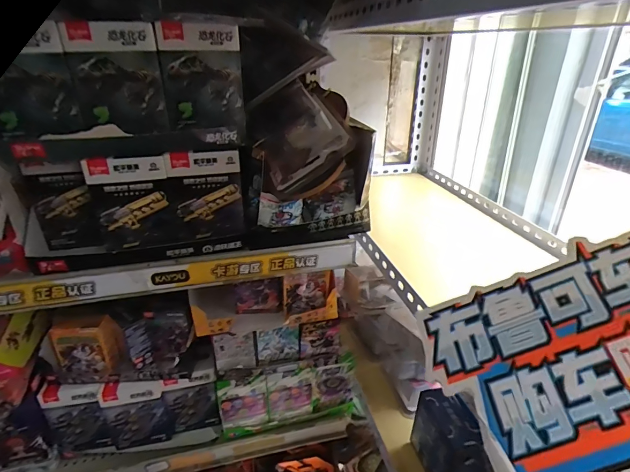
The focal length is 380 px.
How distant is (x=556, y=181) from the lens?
0.84m

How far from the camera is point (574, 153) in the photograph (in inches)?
30.65

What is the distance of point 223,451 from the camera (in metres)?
0.67

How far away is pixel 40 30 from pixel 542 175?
0.91 metres

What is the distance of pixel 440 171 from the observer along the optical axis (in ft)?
2.85

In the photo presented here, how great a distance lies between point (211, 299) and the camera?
0.65 metres

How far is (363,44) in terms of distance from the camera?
776 mm

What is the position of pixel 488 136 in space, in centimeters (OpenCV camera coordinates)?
(42.7, -24.6, 92.8)

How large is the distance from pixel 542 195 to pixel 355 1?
1.976ft

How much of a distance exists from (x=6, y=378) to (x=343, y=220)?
0.52m

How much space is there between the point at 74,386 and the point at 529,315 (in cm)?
66.4

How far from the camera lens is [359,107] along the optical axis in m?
0.84

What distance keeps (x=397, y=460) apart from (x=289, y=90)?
0.57 m

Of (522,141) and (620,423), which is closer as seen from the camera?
(620,423)

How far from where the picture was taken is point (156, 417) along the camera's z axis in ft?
2.11

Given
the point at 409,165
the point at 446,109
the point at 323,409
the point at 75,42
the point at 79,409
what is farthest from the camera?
the point at 409,165

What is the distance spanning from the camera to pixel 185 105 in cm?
46.7

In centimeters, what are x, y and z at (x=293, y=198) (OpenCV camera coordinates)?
(-3.0, -5.2, 51.4)

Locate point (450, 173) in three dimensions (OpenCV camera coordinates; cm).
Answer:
(31.4, -14.6, 87.4)

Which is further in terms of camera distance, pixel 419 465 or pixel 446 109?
pixel 446 109

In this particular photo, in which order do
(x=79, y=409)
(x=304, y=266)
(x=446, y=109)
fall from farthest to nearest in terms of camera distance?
(x=446, y=109)
(x=79, y=409)
(x=304, y=266)

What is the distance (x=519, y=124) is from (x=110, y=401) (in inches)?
38.30

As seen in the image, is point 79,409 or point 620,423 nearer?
point 620,423
